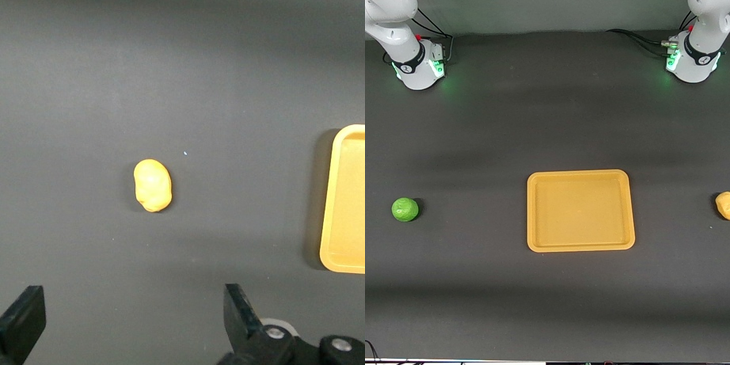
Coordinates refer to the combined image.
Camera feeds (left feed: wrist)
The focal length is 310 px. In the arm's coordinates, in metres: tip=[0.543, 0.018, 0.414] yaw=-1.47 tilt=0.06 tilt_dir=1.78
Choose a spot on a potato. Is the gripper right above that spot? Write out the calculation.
Potato: at (152, 186)
Where the gripper would land: (162, 203)
Error right in the image ≈ -0.017 m
Error up in the image ≈ 0.030 m
Image right, in the arm's axes = (cos(yaw), sin(yaw)) = (cos(-1.47), sin(-1.47)) = (0.101, -0.995)
Image up, in the arm's axes = (-sin(yaw), cos(yaw)) = (0.995, 0.101)
Move = error right * image right + error up * image up = -0.017 * (0.101, -0.995) + 0.030 * (0.995, 0.101) = (0.028, 0.020) m
Goal = tip + move = (0.543, 0.018) + (0.028, 0.020) = (0.571, 0.038) m
Distance to move = sqrt(0.028^2 + 0.020^2) = 0.034 m
Lined up (within 0.02 m)? 0.034 >= 0.02, so no
